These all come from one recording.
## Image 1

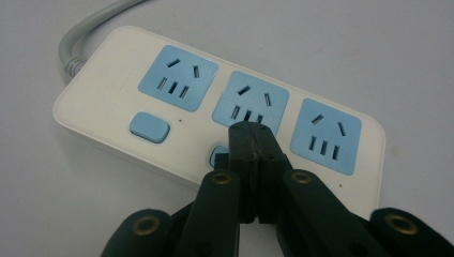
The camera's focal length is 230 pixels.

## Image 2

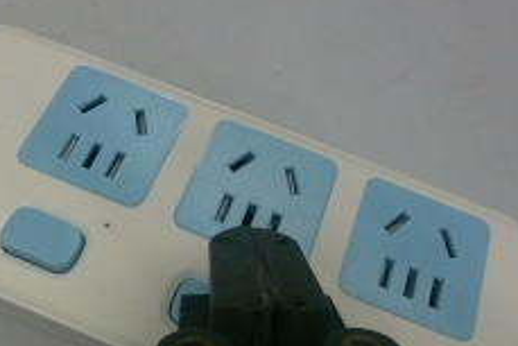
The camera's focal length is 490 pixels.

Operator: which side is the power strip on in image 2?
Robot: left
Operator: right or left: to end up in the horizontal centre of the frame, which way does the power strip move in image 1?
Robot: right
